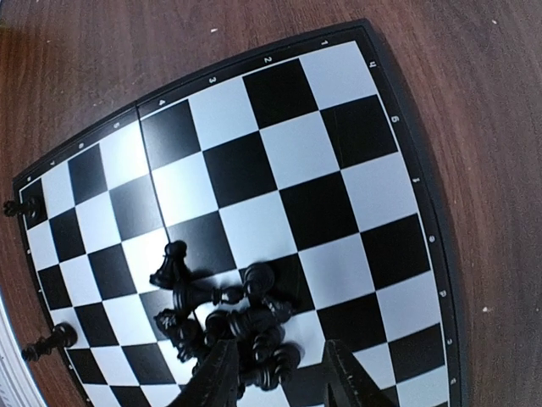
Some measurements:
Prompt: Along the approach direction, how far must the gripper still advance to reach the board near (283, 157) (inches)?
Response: 2.9 inches from the fingertips.

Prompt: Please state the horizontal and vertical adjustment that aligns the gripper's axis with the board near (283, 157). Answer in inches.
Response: To center the board near (283, 157) on the tool axis, the gripper moves 0.1 inches to the right and 2.0 inches up.

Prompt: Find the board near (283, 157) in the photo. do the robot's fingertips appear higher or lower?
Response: In the photo, the robot's fingertips appear lower than the board near (283, 157).

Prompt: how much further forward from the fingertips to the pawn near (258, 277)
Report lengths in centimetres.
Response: Roughly 4.9 centimetres.

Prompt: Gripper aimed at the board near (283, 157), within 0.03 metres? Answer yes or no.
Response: No.

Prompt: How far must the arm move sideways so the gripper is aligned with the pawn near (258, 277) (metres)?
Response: For the pawn near (258, 277): 0.010 metres to the left.

